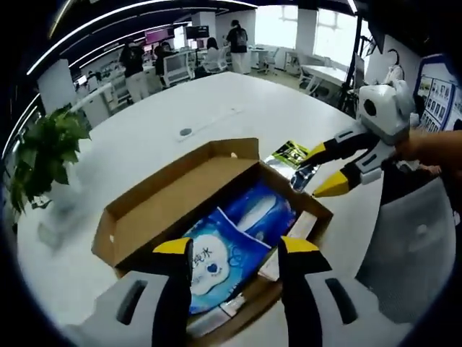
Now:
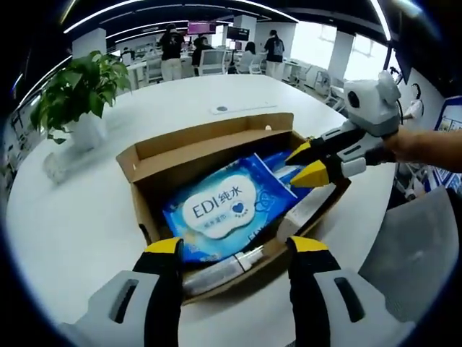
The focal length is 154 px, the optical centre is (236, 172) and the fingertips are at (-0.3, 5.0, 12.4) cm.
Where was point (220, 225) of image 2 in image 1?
[200, 285]
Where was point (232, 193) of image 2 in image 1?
[203, 255]
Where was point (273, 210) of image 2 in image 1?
[246, 266]
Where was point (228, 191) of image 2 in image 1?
[199, 253]
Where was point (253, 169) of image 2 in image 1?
[219, 227]
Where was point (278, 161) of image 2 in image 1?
[246, 206]
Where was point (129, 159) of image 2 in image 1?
[104, 234]
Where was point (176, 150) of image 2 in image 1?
[147, 203]
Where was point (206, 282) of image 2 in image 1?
[202, 328]
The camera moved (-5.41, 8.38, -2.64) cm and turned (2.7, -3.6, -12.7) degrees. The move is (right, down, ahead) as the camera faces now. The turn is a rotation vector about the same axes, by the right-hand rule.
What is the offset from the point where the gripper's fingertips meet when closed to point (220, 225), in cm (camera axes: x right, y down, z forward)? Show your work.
Match in image 1: (200, 285)
Lens distortion: too large to triangulate
Depth ≈ 19.4 cm
Right of the camera ≈ -2.2 cm
Down from the camera ≈ 7.1 cm
Offset = (right, down, depth) − fingertips = (-2.2, 7.1, 19.4) − (-0.3, 5.0, 12.4) = (-1.9, 2.1, 7.0) cm
Between the fingers? no
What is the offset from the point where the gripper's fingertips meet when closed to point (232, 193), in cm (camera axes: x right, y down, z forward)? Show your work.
Match in image 1: (203, 255)
Lens distortion: too large to triangulate
Depth ≈ 21.5 cm
Right of the camera = (x − centre x) × depth ÷ focal length = (232 − 236) × 21.5 ÷ 154 = -0.6 cm
Down from the camera = (y − centre y) × depth ÷ focal length = (193 − 172) × 21.5 ÷ 154 = 2.9 cm
Offset = (right, down, depth) − fingertips = (-0.6, 2.9, 21.5) − (-0.3, 5.0, 12.4) = (-0.3, -2.1, 9.1) cm
Between the fingers? no
